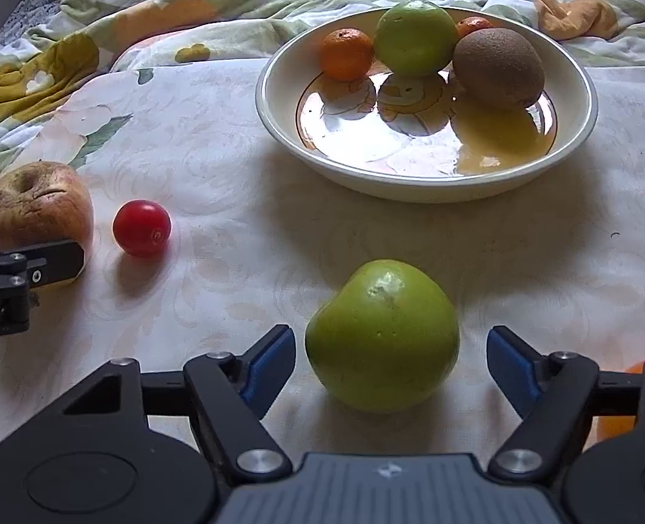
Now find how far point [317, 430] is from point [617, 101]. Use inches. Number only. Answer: 10.9
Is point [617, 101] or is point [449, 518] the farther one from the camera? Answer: point [617, 101]
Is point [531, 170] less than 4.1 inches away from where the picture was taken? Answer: No
